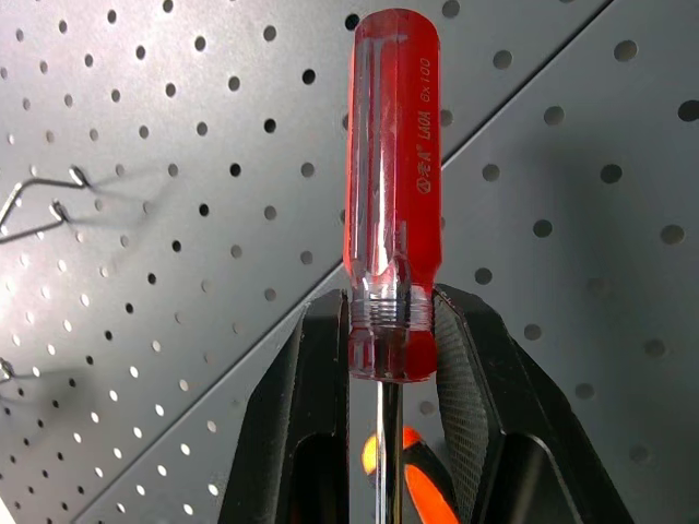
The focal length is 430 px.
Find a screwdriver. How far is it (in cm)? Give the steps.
Pixel: (391, 257)
Opposite edges: (345, 266), (438, 266)
Span in the image = 438 − 345 = 93 px
Actual span ≈ 2.2 cm
Distance from the camera = focal length × actual span ÷ span in the image = 430 × 2.2 ÷ 93 = 10.2 cm
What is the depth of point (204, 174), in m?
0.209
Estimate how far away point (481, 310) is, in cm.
8.1
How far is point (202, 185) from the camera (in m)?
0.211
